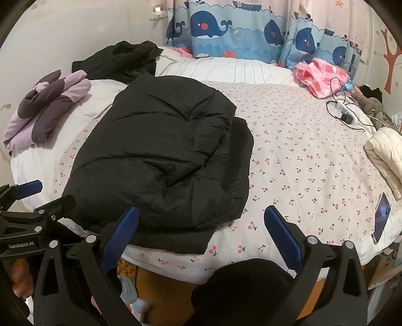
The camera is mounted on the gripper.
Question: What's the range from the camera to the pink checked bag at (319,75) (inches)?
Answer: About 23.2 in.

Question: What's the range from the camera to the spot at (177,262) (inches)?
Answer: About 8.8 in.

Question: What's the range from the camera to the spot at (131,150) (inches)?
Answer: About 6.8 in.

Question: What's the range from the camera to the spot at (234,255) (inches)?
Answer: About 8.6 in.

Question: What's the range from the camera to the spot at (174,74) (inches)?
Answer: About 30.9 in.

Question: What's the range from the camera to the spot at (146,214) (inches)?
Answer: About 6.0 in.

